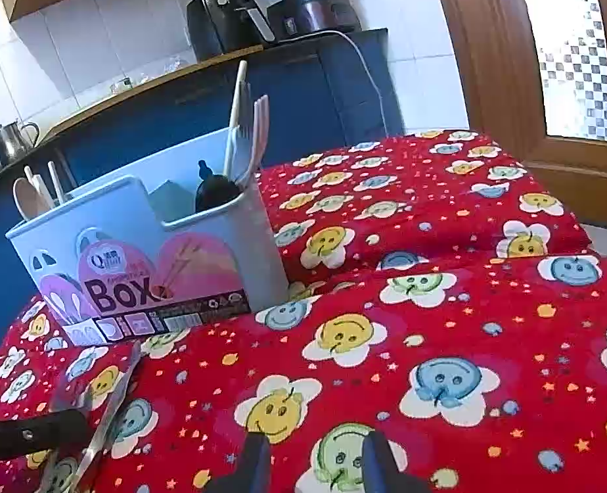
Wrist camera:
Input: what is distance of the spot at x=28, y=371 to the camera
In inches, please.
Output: ~11.0 inches
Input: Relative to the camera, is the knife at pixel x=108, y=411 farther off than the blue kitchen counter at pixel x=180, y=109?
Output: no
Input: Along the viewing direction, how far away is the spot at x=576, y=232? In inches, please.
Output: ~9.2 inches
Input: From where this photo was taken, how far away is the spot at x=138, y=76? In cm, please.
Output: ~129.8 centimeters
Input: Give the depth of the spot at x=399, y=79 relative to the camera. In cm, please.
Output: ~151.0 centimeters
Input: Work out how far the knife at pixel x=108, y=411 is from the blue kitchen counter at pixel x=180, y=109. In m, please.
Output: ~0.856 meters
